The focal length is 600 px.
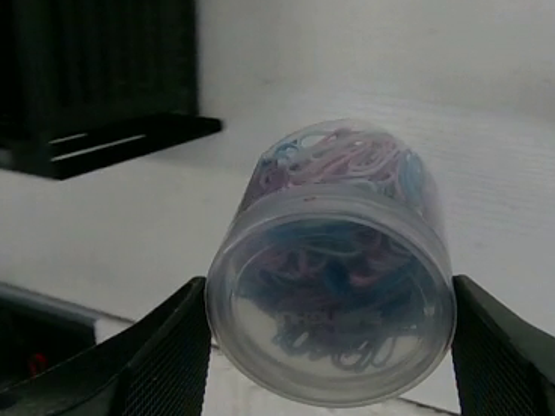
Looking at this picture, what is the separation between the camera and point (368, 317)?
0.136 metres

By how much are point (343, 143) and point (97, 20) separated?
0.171m

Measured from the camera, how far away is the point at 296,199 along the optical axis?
0.438ft

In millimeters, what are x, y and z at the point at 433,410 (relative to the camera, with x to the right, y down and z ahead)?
(95, 124, 354)

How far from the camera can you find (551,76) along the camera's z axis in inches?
10.69

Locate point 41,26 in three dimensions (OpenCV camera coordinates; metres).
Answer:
(-0.095, -0.074, 0.249)

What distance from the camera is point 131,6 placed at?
0.301 meters

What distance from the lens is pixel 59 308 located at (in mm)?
496

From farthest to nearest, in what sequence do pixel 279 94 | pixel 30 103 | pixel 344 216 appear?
pixel 279 94 > pixel 30 103 > pixel 344 216

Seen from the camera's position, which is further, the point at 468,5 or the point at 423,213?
the point at 468,5

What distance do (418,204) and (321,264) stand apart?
0.029 m

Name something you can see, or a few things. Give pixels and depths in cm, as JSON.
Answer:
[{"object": "organiser", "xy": [39, 27], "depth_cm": 24.8}]

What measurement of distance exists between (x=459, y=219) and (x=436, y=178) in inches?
1.00

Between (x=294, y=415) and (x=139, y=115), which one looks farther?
(x=294, y=415)

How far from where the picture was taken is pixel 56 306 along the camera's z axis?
498 mm

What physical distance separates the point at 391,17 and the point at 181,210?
19.1 centimetres

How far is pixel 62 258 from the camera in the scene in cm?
48.2

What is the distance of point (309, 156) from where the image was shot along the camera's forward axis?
15.6 centimetres
